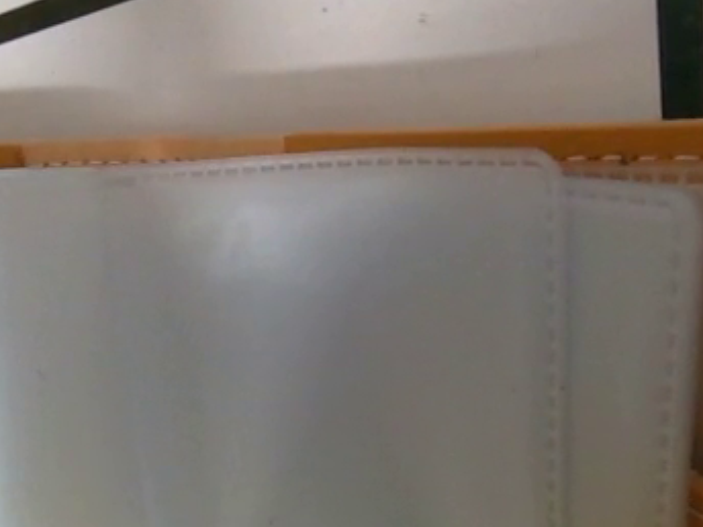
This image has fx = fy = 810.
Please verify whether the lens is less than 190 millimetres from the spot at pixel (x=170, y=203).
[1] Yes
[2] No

1

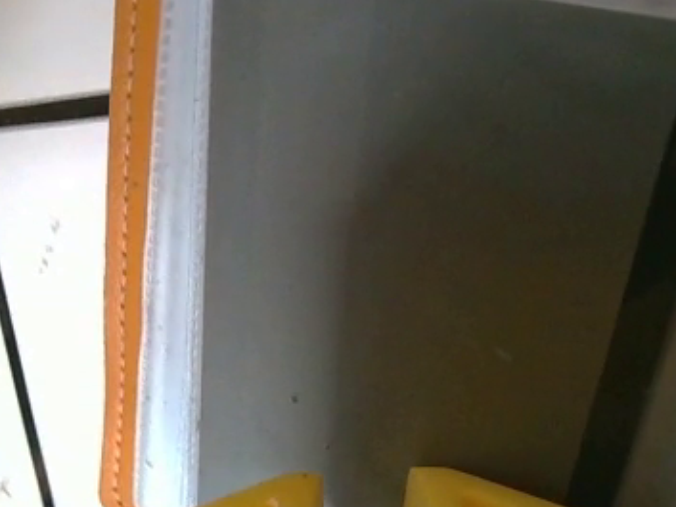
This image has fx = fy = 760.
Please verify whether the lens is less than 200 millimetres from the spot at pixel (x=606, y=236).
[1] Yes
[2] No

1

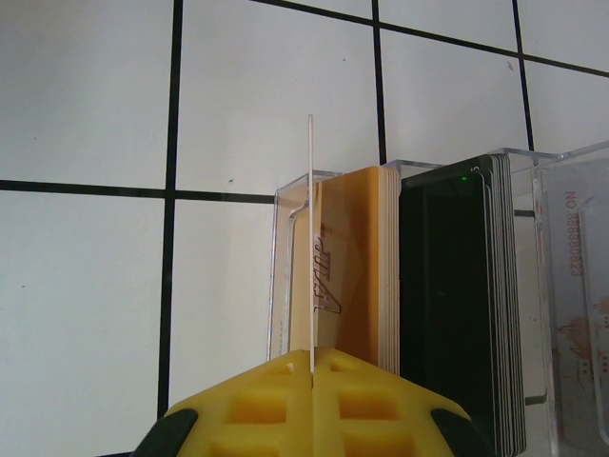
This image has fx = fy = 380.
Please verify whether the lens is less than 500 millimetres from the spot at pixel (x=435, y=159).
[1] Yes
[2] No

1

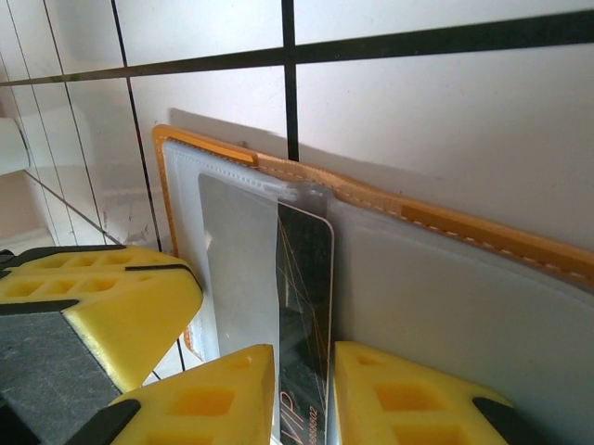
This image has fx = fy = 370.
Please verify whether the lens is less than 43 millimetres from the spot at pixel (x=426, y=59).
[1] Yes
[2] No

2

